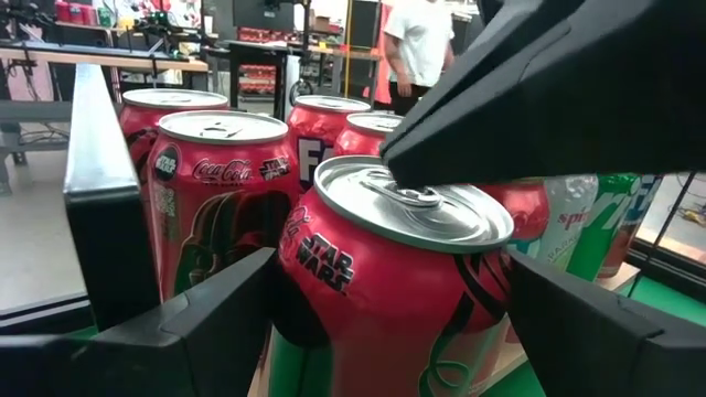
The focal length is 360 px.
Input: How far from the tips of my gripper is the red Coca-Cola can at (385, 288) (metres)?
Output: 0.033 m.
